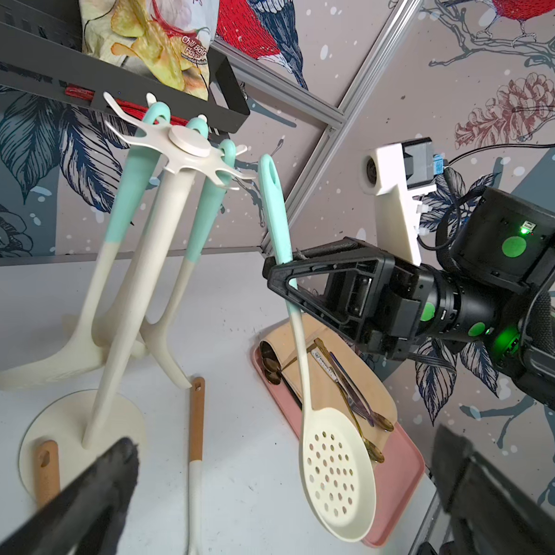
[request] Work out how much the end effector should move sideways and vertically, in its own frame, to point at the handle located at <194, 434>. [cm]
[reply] 13.8 left and 32.8 down
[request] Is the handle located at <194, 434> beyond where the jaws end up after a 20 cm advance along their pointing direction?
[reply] Yes.
